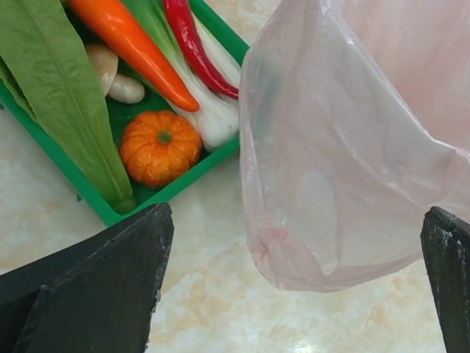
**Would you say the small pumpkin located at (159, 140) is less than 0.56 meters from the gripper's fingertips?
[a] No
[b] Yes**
b

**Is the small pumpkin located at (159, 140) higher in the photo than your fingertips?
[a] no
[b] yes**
b

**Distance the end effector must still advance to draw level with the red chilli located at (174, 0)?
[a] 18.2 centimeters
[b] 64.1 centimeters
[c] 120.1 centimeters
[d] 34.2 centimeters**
d

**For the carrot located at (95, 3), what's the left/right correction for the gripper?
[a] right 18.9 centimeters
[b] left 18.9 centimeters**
b

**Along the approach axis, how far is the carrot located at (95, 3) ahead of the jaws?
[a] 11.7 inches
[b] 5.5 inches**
a

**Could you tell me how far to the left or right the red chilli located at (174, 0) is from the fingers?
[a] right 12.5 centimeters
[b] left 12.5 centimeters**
b

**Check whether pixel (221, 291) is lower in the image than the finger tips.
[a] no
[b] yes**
b

